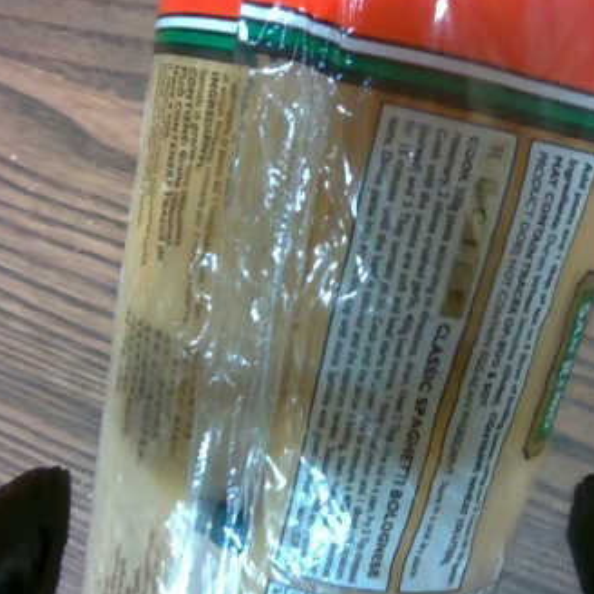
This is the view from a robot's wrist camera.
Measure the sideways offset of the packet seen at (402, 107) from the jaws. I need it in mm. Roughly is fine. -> right by 10
